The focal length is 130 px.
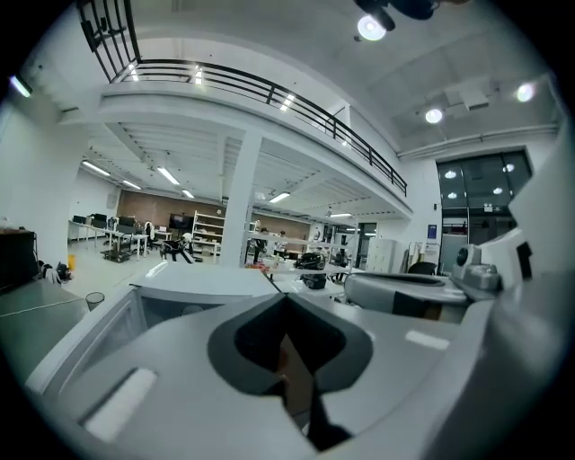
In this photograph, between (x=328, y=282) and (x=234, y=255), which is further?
(x=328, y=282)

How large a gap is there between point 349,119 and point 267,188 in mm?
2807

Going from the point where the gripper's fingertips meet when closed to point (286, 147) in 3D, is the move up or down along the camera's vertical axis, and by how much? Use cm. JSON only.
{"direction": "up", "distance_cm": 109.1}

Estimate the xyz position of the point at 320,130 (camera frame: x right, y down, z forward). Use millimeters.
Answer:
(482, -1385, 1596)

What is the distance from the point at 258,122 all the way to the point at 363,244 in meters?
5.602

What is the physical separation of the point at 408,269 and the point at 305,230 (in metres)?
3.845

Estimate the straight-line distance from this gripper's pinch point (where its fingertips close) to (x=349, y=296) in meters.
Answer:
0.055

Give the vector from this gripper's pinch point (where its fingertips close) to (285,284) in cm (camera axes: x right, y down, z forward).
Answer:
(-1.1, 88.2, 215.4)

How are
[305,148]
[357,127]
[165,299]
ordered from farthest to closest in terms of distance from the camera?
[357,127] > [305,148] > [165,299]

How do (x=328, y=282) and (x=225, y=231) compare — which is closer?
(x=225, y=231)

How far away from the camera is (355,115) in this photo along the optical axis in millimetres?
2691

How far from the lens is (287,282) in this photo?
2372 mm

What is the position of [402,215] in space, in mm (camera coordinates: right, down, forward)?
(3626, -481, 3407)

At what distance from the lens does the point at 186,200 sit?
465.6 centimetres

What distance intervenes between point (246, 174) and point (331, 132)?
1.877 m

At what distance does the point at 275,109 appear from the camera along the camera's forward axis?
130.8 centimetres

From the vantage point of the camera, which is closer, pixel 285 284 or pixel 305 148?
pixel 305 148

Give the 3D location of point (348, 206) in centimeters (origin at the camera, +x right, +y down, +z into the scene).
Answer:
(219.9, -86.2, 446.5)

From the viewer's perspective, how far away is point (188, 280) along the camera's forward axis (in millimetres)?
356

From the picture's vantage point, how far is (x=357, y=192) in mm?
3182

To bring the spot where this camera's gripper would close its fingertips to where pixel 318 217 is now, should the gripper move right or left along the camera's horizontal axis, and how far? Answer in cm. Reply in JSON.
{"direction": "right", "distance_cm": 47.2}

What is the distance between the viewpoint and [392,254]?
12.722ft

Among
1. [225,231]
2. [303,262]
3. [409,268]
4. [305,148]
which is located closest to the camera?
[225,231]

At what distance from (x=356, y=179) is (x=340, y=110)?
8.482 feet

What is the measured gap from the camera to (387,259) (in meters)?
3.909

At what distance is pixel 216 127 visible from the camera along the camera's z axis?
120.9 centimetres

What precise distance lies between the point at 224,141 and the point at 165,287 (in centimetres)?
197.0
